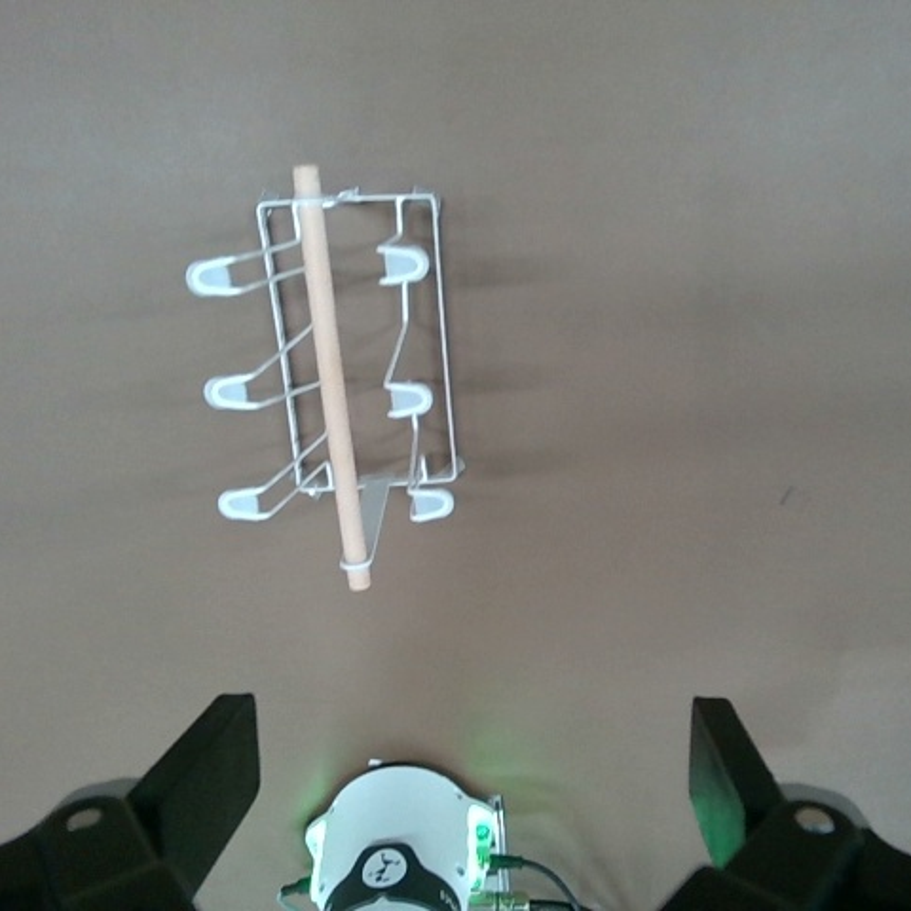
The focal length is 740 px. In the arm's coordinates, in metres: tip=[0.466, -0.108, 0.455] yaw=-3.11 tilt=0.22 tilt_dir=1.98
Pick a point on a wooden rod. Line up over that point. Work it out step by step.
Wooden rod: pixel (317, 276)
Going straight down, the gripper lands at: (461, 379)
Error right in the image ≈ -0.075 m
Error up in the image ≈ 0.091 m
Image right, in the arm's axes = (cos(yaw), sin(yaw)) = (cos(-3.11), sin(-3.11)) = (-1.000, -0.032)
Image up, in the arm's axes = (-sin(yaw), cos(yaw)) = (0.032, -1.000)
Move = error right × image right + error up × image up = -0.075 × (-1.000, -0.032) + 0.091 × (0.032, -1.000) = (0.078, -0.089) m
Goal = tip + move = (0.466, -0.108) + (0.078, -0.089) = (0.544, -0.197) m
Length of the move = √(0.078² + (-0.089)²) = 0.118 m
Lined up before the move (within 0.02 m)? 0.118 ≥ 0.02, so no
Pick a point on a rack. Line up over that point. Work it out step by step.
Rack: pixel (217, 279)
Going straight down, the gripper lands at: (461, 379)
Error right in the image ≈ -0.136 m
Error up in the image ≈ 0.090 m
Image right, in the arm's axes = (cos(yaw), sin(yaw)) = (cos(-3.11), sin(-3.11)) = (-1.000, -0.032)
Image up, in the arm's axes = (-sin(yaw), cos(yaw)) = (0.032, -1.000)
Move = error right × image right + error up × image up = -0.136 × (-1.000, -0.032) + 0.090 × (0.032, -1.000) = (0.139, -0.086) m
Goal = tip + move = (0.466, -0.108) + (0.139, -0.086) = (0.605, -0.194) m
Length of the move = √(0.139² + (-0.086)²) = 0.163 m
Lined up before the move (within 0.02 m)? 0.163 ≥ 0.02, so no
